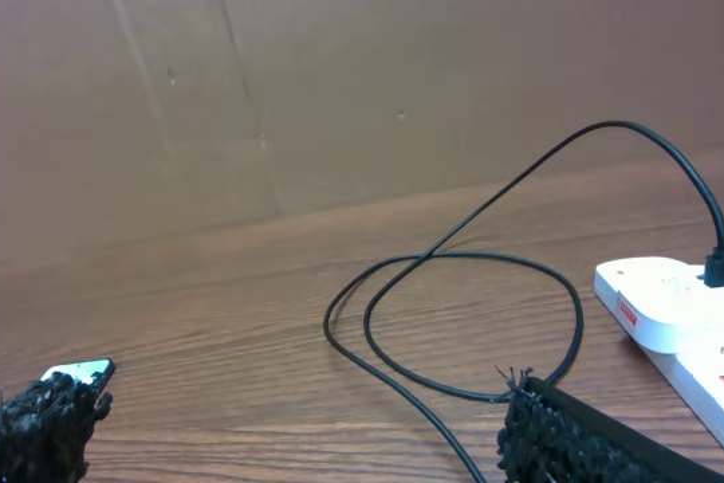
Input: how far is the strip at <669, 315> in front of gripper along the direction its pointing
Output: I'd say 14 centimetres.
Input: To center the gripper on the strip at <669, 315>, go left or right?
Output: The strip at <669, 315>? right.
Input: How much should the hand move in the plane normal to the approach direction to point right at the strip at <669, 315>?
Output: It's 22 centimetres to the right and 8 centimetres down in the gripper's frame.
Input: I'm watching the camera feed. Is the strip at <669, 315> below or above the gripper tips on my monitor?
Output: The strip at <669, 315> appears above the gripper tips in the camera image.
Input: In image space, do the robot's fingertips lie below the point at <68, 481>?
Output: No.
